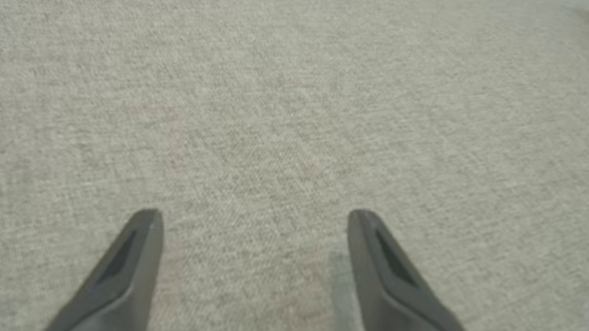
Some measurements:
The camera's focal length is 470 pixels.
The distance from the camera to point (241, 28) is 18.4cm.
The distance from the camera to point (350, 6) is 23.0cm.
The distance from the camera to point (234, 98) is 14.7cm.
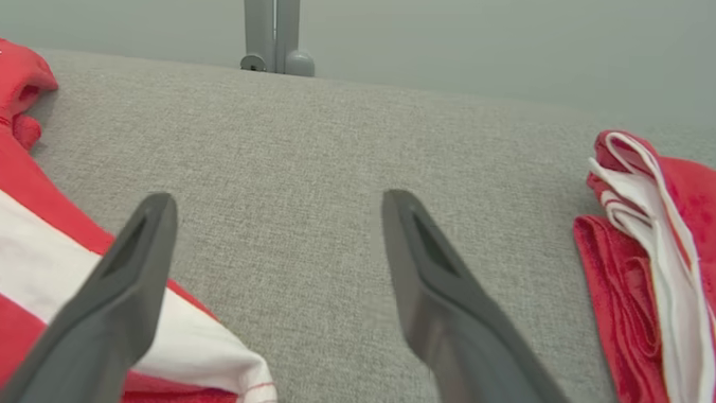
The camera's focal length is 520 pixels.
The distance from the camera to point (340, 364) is 19.3cm.
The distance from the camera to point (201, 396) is 16.8cm.
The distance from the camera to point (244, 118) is 30.2cm.
